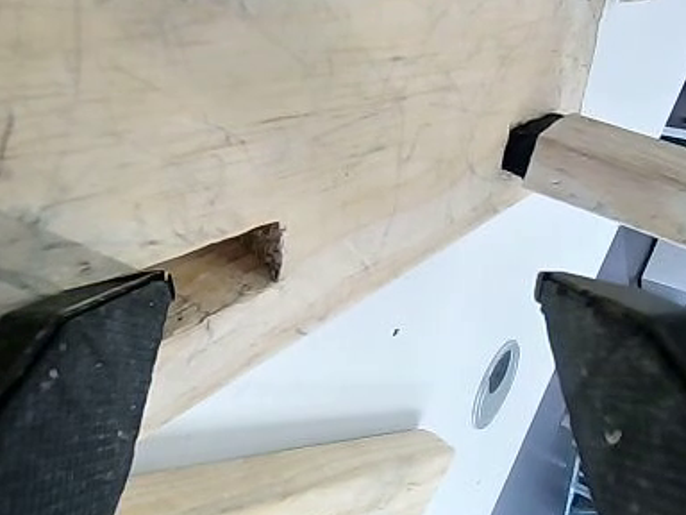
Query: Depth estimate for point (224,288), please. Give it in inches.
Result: ~4.2 in
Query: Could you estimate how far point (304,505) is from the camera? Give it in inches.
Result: ~6.4 in
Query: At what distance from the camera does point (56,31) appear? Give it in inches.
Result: ~2.7 in
